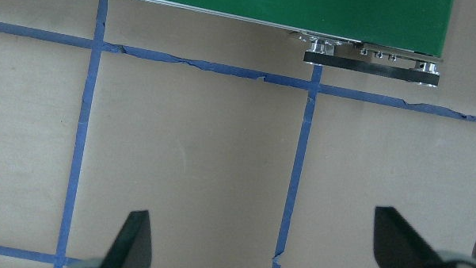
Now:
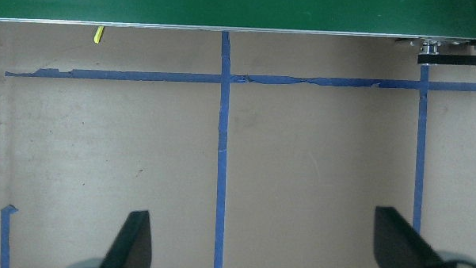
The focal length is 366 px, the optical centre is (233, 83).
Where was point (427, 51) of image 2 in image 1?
[313, 49]
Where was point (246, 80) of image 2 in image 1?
[120, 50]
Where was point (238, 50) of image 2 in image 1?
[116, 16]
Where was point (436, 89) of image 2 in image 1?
[327, 93]
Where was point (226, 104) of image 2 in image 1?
[94, 73]
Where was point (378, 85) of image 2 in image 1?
[263, 78]
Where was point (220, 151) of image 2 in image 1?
[81, 122]
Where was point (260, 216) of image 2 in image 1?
[115, 199]
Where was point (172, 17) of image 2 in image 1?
out of view
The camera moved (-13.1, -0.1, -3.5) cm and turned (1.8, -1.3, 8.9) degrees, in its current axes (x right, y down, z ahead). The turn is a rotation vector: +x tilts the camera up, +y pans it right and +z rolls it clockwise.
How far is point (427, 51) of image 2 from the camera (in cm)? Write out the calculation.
In image 1: (313, 49)
Lens distortion: small
Without the rotation = (313, 49) rotated by (-1.8, 1.3, -8.9) degrees = (316, 48)
Parallax in x = 316 - 427 = -111 px
Pixels from centre = 316 - 233 = 83 px
Depth = (focal length × move right - pixels from centre × move ahead) / parallax = (366 × (-13.1) - 83 × (-3.5)) / (-111) = (-4794.6 - (-290.5)) / (-111) = -4504.1 / (-111) = 40.6 cm
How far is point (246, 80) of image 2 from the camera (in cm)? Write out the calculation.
In image 1: (120, 50)
Lens distortion: small
Without the rotation = (120, 50) rotated by (-1.8, 1.3, -8.9) degrees = (126, 79)
Parallax in x = 126 - 246 = -120 px
Pixels from centre = 126 - 233 = -107 px
Depth = (focal length × move right - pixels from centre × move ahead) / parallax = (366 × (-13.1) - (-107) × (-3.5)) / (-120) = (-4794.6 - 374.5) / (-120) = -5169.1 / (-120) = 43.1 cm
